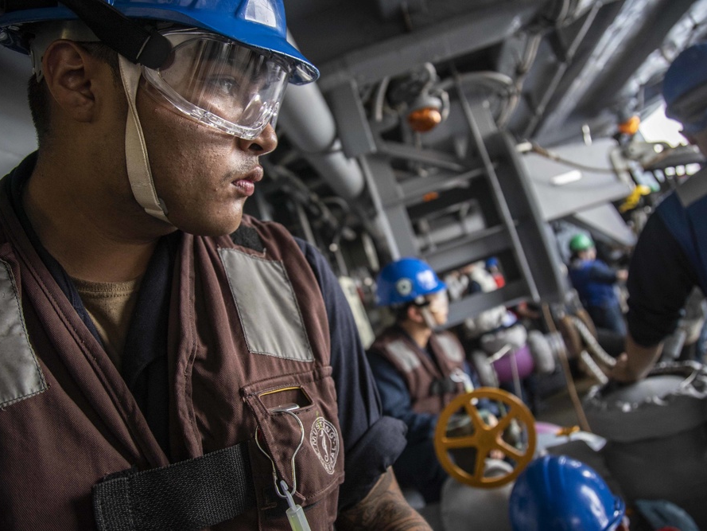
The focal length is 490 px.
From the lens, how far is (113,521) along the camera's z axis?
2.66 feet

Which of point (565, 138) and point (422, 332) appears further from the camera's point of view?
point (565, 138)

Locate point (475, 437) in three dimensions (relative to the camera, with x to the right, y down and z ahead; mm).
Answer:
(542, 765, 2177)

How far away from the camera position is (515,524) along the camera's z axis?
1843 millimetres

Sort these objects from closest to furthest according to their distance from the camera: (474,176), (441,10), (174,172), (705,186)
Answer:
1. (174,172)
2. (705,186)
3. (441,10)
4. (474,176)

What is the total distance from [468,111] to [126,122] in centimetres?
340

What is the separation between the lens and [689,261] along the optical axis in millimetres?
1975

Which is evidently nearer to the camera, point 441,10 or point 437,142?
point 441,10

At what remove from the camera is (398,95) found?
3497 millimetres

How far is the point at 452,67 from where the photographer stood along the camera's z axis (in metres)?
4.11

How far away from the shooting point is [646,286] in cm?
210

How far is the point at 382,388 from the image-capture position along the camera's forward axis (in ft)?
9.14

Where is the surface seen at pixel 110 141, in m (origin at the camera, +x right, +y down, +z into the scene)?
(-0.48, -0.25, 0.98)

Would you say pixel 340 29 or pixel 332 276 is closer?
pixel 332 276

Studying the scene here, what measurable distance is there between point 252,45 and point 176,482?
0.83m

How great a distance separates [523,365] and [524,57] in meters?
3.16

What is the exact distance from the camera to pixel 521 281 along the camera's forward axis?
3845 mm

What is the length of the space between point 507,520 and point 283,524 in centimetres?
151

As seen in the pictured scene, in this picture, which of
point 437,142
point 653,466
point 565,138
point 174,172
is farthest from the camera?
point 565,138

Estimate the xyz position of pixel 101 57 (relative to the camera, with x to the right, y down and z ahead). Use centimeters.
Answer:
(-49, -41, 97)

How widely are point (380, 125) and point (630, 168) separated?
255cm

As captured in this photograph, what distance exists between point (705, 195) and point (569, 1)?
1.45 metres

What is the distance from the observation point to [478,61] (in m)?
4.62
